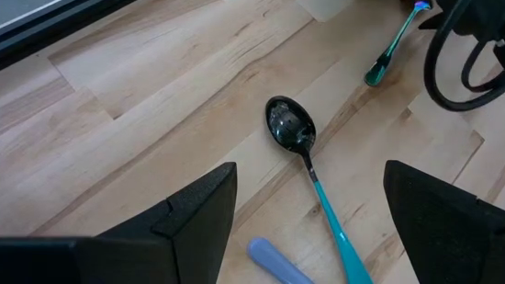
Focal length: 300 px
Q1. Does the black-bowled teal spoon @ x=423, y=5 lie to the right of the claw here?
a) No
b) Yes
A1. b

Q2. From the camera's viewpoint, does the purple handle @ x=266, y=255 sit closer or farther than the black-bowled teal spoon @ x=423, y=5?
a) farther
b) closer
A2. b

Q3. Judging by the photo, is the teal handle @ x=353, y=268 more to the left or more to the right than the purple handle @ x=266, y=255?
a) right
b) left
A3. a

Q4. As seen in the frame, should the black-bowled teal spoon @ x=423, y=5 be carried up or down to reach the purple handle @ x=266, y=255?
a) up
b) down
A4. b

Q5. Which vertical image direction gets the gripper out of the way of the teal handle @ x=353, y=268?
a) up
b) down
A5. a

